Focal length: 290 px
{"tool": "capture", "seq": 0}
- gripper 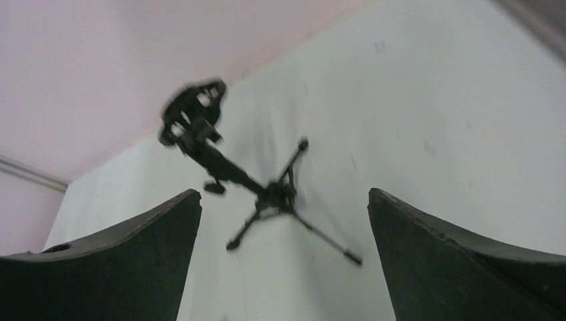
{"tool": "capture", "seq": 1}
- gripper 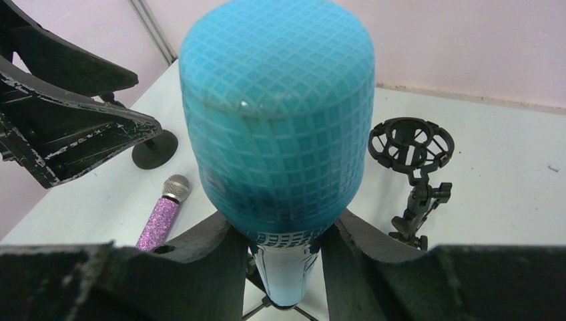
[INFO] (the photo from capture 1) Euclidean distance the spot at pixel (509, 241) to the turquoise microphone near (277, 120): 0.51 metres
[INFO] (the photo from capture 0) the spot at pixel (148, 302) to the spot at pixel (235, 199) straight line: 0.38 metres
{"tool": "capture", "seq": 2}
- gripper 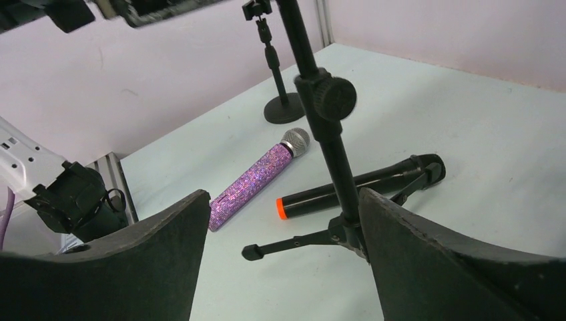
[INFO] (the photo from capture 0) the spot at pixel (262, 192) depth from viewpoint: 0.33 metres
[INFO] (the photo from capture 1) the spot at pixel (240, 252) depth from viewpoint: 0.10 metres
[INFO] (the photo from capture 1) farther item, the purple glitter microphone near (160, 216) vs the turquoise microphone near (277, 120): the purple glitter microphone
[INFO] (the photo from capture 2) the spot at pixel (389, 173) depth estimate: 0.40 metres
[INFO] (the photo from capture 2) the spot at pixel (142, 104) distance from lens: 0.73 metres
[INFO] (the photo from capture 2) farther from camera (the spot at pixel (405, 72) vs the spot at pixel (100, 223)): the spot at pixel (405, 72)
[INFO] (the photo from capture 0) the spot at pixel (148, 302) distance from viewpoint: 0.09 metres
